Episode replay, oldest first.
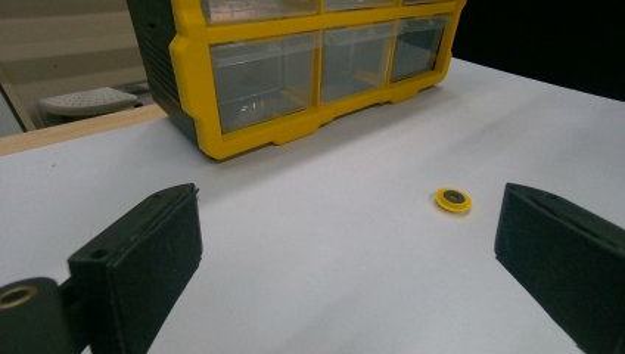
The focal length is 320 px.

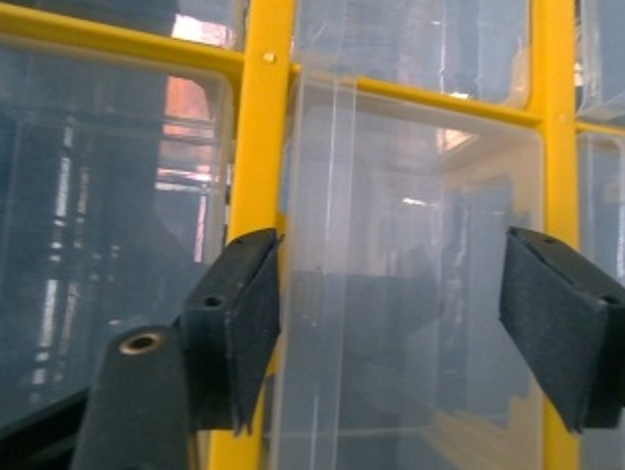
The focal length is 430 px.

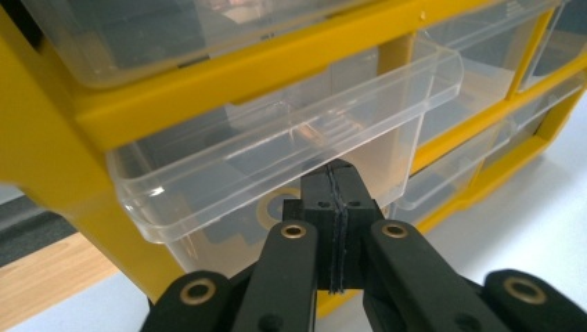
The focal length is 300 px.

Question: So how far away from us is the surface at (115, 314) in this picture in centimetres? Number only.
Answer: 25.2

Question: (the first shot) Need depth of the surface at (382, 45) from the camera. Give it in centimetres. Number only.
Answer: 38.7

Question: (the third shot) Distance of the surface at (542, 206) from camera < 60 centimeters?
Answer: Yes

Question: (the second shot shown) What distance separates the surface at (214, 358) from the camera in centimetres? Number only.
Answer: 6.9

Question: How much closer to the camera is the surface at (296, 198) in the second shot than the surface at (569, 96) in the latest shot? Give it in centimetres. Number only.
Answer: 17.8

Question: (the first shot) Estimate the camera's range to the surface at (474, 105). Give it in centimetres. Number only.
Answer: 44.7

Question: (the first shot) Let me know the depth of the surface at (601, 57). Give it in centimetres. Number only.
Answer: 58.5

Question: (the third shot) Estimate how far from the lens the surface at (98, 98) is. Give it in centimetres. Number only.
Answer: 7.6

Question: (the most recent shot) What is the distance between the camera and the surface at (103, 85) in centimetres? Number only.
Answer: 7.8

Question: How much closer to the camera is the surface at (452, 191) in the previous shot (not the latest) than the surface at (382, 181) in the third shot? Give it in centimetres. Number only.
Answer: 4.5

